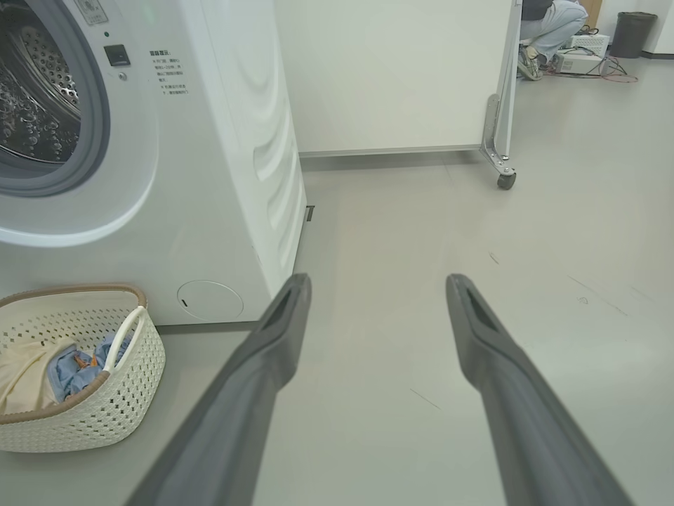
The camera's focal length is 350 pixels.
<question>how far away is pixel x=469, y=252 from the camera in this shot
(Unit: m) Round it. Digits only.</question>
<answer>0.77</answer>
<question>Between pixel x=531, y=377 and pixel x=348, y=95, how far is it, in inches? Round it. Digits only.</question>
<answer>41</answer>
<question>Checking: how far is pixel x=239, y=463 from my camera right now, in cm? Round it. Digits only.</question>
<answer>6</answer>
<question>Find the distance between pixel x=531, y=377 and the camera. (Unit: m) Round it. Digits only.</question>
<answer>0.07</answer>
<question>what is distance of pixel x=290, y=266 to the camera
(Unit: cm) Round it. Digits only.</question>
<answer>72</answer>
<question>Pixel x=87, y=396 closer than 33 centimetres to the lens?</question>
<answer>No</answer>
